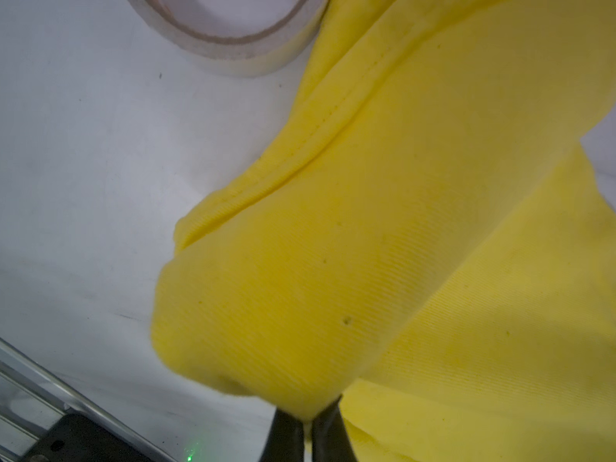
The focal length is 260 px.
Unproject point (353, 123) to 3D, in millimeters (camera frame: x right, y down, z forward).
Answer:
(18, -40, 104)

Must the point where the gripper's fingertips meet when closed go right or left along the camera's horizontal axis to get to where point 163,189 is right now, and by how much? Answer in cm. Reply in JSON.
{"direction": "left", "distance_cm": 7.0}

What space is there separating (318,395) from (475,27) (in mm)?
141

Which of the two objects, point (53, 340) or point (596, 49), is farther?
point (53, 340)

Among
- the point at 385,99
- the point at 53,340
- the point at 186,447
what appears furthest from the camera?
the point at 186,447

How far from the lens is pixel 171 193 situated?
13.2 centimetres

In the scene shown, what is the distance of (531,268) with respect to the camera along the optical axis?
15.3 cm

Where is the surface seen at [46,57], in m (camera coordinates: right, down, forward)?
(-0.117, -0.072, 0.110)

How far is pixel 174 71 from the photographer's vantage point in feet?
0.381

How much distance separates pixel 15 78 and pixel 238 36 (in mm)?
103

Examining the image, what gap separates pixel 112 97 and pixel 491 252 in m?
0.204

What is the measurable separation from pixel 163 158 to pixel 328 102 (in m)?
0.085

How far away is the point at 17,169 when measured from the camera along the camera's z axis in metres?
0.122

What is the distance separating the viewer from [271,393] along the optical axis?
0.073 m

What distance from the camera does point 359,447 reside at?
0.184m

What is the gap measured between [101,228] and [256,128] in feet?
0.322

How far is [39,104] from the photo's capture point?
11.5cm

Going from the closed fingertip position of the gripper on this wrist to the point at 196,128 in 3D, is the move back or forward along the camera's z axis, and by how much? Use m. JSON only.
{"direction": "forward", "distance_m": 0.030}

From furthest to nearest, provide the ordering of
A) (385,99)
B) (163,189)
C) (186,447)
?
(186,447)
(163,189)
(385,99)

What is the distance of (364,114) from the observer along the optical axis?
0.104m

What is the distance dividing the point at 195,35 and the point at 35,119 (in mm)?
89

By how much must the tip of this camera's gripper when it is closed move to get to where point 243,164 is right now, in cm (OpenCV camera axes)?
(-2.8, -8.2, 3.7)

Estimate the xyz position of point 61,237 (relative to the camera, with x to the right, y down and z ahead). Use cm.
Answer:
(-13.3, 0.3, 13.4)

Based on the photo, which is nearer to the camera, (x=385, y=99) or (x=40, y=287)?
(x=385, y=99)

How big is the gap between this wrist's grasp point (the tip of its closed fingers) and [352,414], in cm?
10.9

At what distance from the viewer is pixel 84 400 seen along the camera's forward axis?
16.9 cm

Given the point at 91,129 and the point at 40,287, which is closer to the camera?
the point at 91,129
